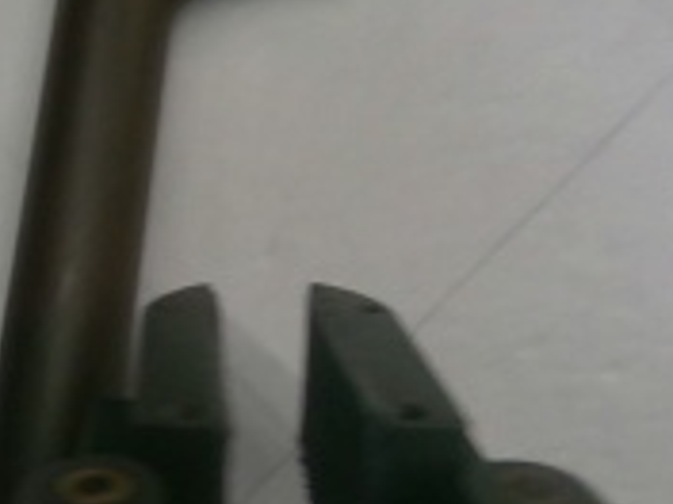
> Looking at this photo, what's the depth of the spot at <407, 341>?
Approx. 9.1 cm.
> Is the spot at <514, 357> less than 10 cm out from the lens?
No.
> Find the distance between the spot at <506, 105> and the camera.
Approx. 14.4 cm.
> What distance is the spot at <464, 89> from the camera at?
Approx. 14.4 cm.
